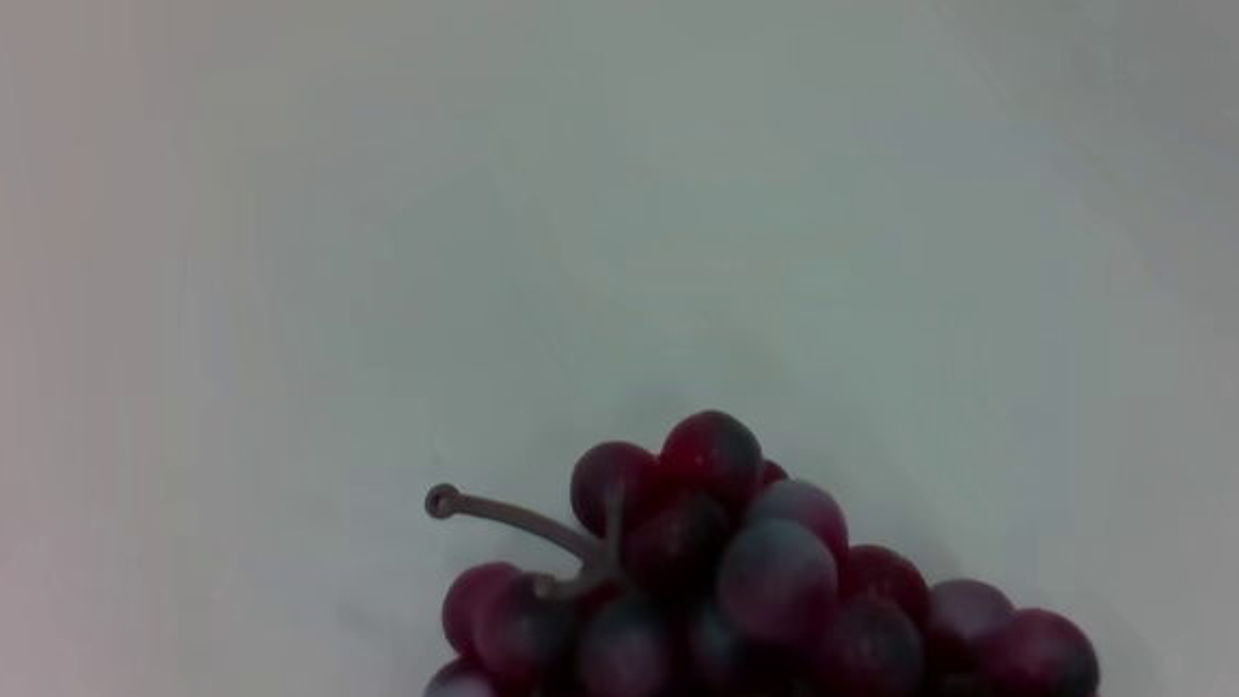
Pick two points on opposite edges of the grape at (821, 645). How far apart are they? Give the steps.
True size: about 10.5 cm
Endpoints: (450, 645), (1091, 645)
Apparent size = 1091 - 450 = 641 px
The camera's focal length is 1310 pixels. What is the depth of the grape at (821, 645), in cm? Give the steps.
Depth = focal length * true size / apparent size = 1310 * 10.5 / 641 = 21.5 cm
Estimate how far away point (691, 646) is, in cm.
20.5
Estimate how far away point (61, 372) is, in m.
0.282
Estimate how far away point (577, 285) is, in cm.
28.4
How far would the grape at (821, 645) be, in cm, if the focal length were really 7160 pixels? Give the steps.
Depth = focal length * true size / apparent size = 7160 * 10.5 / 641 = 117.3 cm
